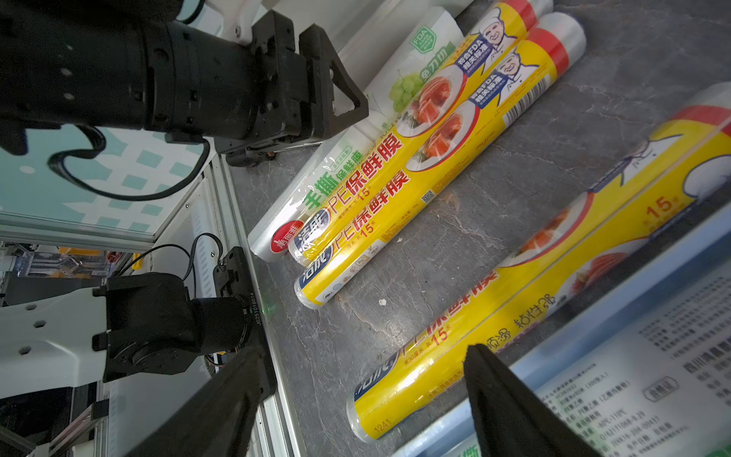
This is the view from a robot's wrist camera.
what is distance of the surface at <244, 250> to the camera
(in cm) 39 cm or so.
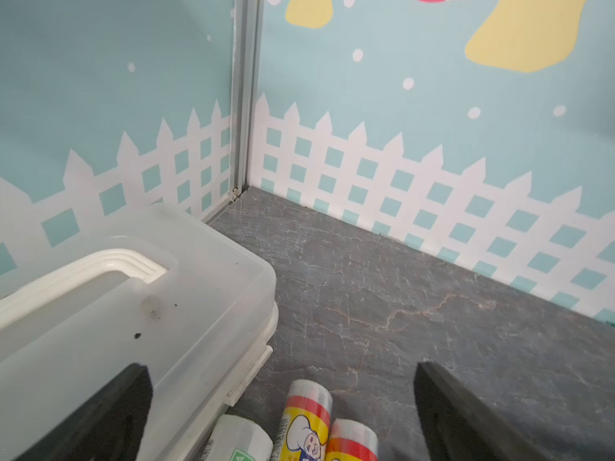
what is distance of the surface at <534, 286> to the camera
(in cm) 48 cm or so.
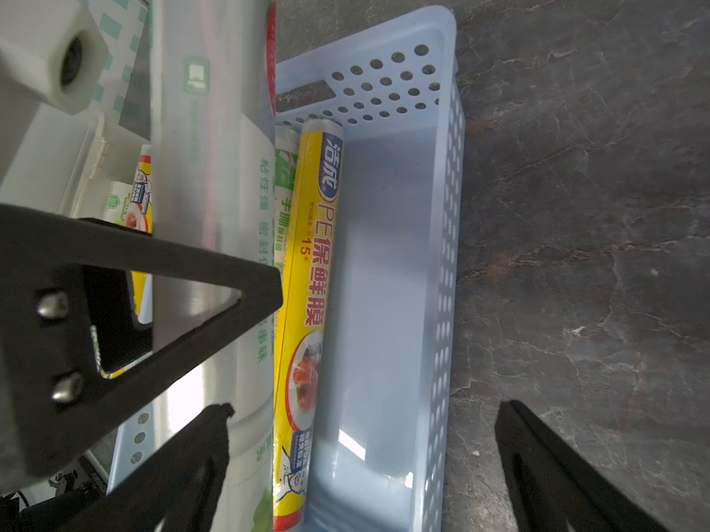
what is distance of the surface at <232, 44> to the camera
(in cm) 11 cm or so.
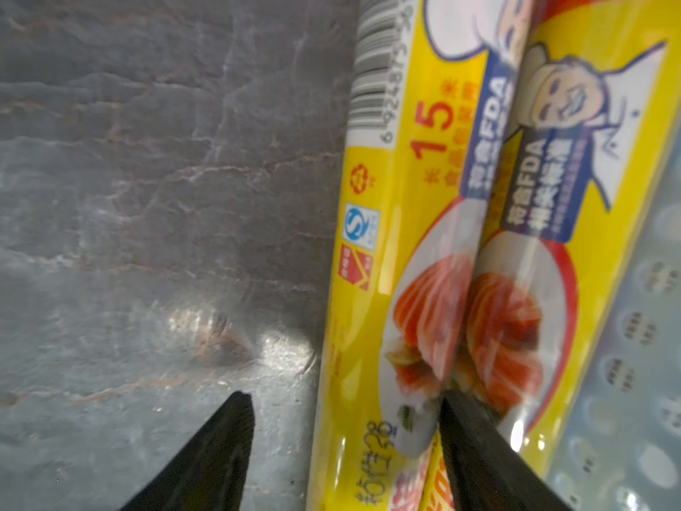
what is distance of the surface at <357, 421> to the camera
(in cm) 8 cm or so.
